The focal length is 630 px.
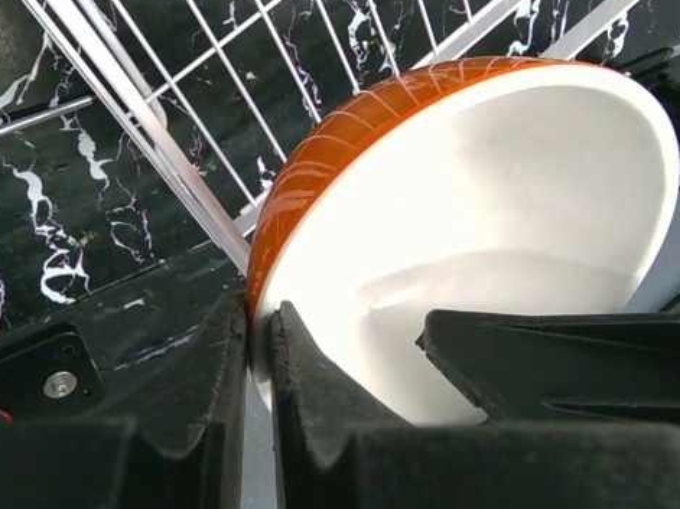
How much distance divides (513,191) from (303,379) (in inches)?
4.61

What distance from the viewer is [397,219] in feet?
0.60

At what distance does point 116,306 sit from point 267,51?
0.18 metres

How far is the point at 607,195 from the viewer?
0.18 m

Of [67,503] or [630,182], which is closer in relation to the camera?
[67,503]

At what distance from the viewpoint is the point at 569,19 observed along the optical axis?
18.54 inches

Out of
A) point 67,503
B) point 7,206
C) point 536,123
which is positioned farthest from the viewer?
point 7,206

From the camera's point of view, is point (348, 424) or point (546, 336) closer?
point (348, 424)

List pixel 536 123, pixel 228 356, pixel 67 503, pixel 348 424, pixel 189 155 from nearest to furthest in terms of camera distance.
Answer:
pixel 67 503 → pixel 348 424 → pixel 228 356 → pixel 536 123 → pixel 189 155

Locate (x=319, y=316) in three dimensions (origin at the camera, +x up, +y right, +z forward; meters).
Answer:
(-0.018, -0.006, 0.181)

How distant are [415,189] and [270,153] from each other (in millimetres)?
212

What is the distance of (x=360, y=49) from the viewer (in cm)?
37.6

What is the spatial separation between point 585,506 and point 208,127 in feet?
1.09

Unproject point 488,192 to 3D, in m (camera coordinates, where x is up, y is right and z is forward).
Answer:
(0.018, 0.043, 0.187)

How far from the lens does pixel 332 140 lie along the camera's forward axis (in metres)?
0.13

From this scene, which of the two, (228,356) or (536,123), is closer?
(228,356)

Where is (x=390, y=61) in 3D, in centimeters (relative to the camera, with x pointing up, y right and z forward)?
(12.2, 3.1, 39.4)

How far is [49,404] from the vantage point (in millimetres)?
379

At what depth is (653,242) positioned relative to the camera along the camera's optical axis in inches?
7.07

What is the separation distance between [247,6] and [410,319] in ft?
0.67

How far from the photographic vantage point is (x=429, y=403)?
0.20m

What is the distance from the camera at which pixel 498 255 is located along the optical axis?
199mm

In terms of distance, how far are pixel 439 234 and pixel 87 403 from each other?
298 millimetres
